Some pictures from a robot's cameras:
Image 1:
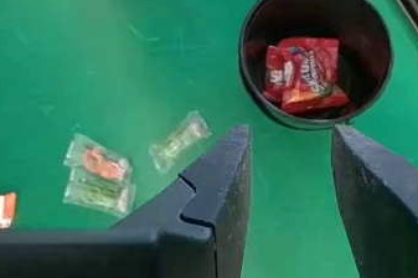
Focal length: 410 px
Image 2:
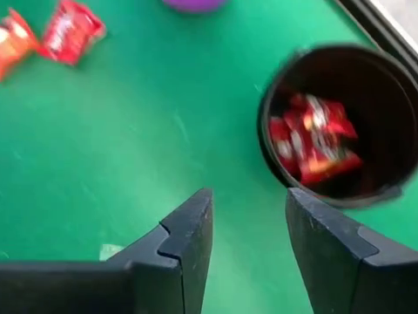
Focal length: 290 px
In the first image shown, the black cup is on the right.
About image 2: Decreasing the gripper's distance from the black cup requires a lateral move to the right.
